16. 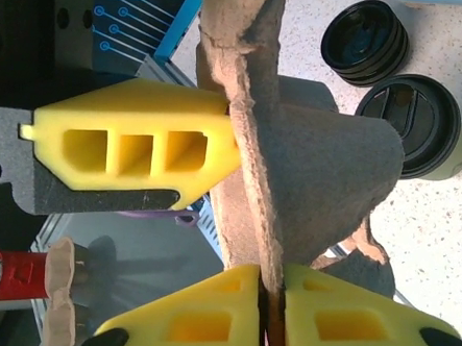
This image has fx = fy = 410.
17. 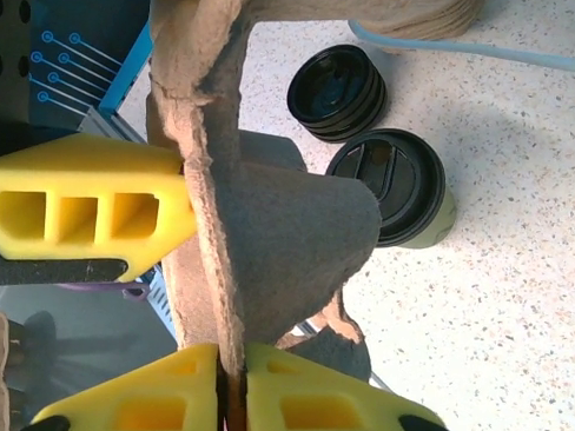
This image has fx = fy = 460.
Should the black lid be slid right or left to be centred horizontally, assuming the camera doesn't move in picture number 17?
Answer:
left
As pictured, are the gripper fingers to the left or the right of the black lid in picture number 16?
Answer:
left
